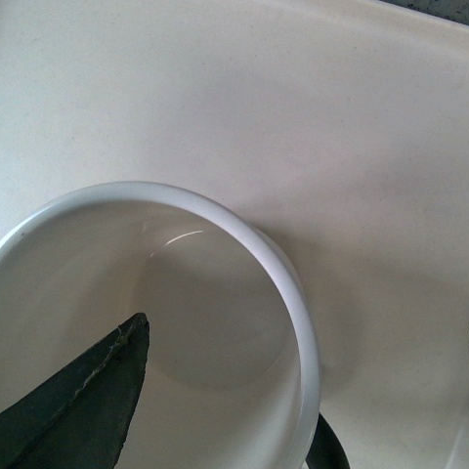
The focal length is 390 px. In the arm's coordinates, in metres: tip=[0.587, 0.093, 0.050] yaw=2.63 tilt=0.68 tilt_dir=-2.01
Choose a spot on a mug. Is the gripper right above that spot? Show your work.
Mug: at (207, 400)
Going straight down, the gripper lands at: (309, 326)
Offset right in the image ≈ -0.043 m
Offset up in the image ≈ -0.040 m
Image right, in the arm's axes = (cos(yaw), sin(yaw)) = (cos(2.63), sin(2.63)) = (-0.872, 0.490)
Image up, in the arm's axes = (-sin(yaw), cos(yaw)) = (-0.490, -0.872)
Move = offset right * image right + offset up * image up = -0.043 * (-0.872, 0.490) + (-0.040) * (-0.490, -0.872) = (0.057, 0.014) m
New position = tip + move = (0.587, 0.093) + (0.057, 0.014) = (0.644, 0.107) m
Length of the move = sqrt(0.057^2 + 0.014^2) = 0.059 m
Lined up (within 0.02 m)? 0.059 >= 0.02, so no
